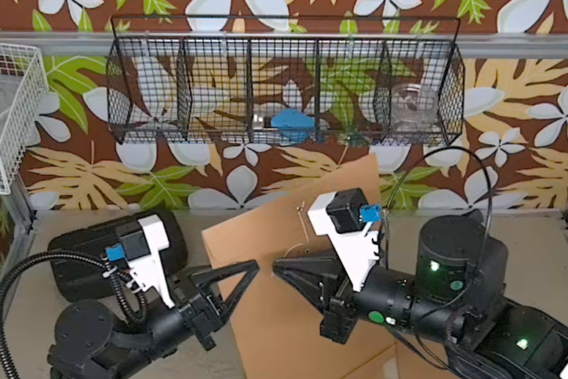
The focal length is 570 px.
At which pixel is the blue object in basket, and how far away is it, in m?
(293, 125), 0.958 m
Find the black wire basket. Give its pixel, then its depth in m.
(257, 81), 0.991 m
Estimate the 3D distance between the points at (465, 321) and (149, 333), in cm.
31.8
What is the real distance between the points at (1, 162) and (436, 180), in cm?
82.8
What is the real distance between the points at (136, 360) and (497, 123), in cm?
85.1
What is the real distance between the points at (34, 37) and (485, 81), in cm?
78.1
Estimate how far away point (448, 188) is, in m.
1.224
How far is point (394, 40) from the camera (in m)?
0.928
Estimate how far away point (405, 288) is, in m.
0.542
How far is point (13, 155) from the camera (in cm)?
84.3
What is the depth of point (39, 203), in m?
1.252
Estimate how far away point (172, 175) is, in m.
1.203
